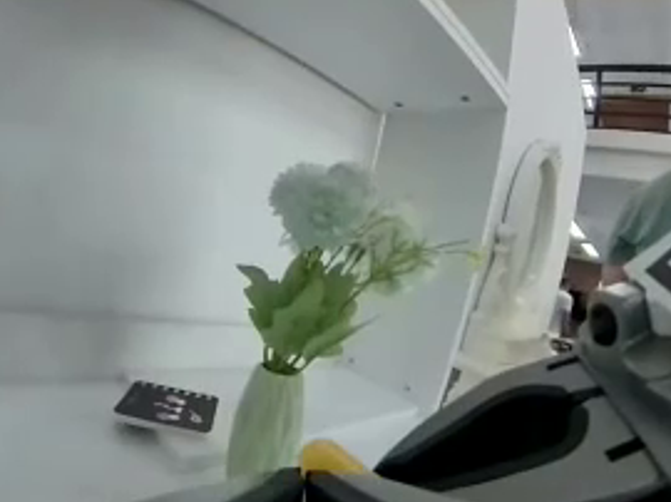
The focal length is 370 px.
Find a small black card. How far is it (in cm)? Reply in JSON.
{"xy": [157, 406], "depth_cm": 37.2}
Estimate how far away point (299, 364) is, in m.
0.275
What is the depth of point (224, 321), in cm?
55.8
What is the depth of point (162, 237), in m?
0.471
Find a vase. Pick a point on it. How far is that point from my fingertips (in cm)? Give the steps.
Where the fingertips would meet: at (326, 459), depth ≈ 11.0 cm
Vase: at (267, 426), depth ≈ 26.3 cm
Ahead = object depth − fingertip depth = 26.3 − 11.0 = 15.3 cm
Right of the fingertips ≈ -3.2 cm
Down from the fingertips ≈ 4.8 cm
Distance = √(ahead² + right² + down²) = √(15.3² + (-3.2)² + 4.8²) = 16.4 cm
